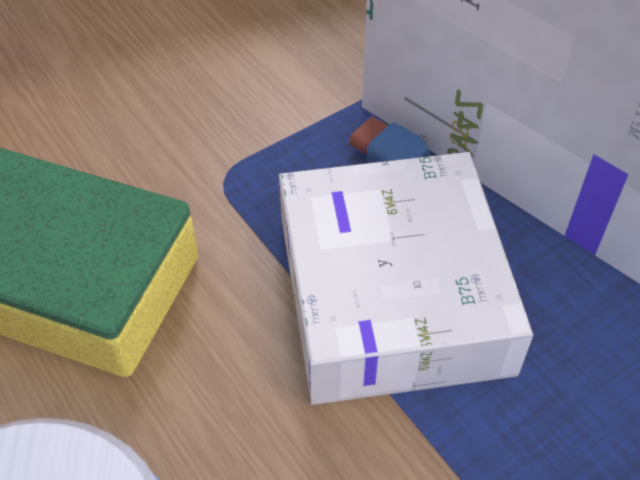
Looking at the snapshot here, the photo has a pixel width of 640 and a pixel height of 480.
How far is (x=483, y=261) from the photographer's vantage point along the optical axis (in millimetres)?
286

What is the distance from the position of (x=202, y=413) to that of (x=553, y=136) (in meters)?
0.150

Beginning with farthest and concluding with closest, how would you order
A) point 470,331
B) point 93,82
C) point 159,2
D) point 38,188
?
point 159,2 > point 93,82 > point 38,188 > point 470,331

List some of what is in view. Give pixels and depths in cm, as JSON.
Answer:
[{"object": "box", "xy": [399, 278], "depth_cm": 28.2}]

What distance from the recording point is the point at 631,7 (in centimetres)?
24.7

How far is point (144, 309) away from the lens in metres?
0.285

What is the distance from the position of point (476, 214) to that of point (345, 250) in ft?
0.155

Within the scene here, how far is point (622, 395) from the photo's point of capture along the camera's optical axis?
28.7 centimetres

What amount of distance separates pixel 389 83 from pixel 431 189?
6.1 cm

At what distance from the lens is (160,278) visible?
29.1cm

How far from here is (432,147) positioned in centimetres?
35.1

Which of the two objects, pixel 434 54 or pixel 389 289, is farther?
pixel 434 54

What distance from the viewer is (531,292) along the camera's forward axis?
31.2cm

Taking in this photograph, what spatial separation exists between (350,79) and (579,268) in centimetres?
13.0

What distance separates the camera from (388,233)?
293 millimetres

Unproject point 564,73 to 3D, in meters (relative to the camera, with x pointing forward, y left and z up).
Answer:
(0.279, -0.078, 0.053)

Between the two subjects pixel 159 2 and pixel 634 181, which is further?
pixel 159 2

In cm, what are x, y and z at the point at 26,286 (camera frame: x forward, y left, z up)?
(27.7, 9.3, -1.5)
